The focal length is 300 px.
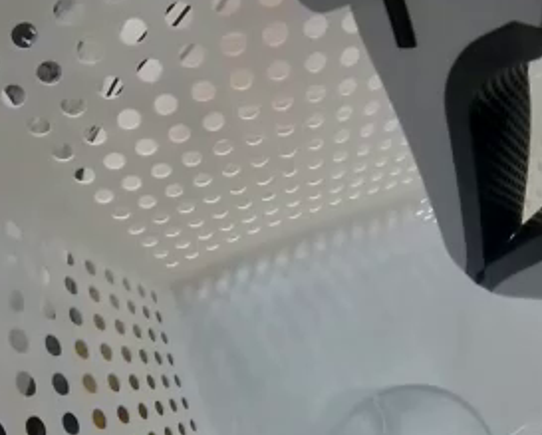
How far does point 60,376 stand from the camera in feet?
0.344

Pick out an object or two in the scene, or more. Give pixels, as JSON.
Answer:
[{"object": "clear cup", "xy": [423, 426]}]

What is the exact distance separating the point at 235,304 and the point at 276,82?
0.513 feet

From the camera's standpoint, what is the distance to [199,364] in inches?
8.28

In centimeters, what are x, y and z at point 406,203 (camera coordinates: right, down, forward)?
(11.3, -1.6, 24.4)

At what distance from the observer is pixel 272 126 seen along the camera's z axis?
16.3 cm

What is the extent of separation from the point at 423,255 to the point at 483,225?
6.13 inches

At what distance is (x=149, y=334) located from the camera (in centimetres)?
19.0

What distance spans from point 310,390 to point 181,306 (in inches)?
4.76

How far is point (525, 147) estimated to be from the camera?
8.3 centimetres

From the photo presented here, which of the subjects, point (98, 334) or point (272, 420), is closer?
point (98, 334)

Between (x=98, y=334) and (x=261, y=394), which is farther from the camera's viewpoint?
(x=261, y=394)

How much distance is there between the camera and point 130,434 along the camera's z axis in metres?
0.119

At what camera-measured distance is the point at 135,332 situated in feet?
0.569

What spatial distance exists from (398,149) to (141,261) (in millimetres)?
189

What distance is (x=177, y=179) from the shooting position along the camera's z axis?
0.170 metres

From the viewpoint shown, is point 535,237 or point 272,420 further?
point 272,420

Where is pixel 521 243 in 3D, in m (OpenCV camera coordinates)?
(0.078, 0.003, 0.076)
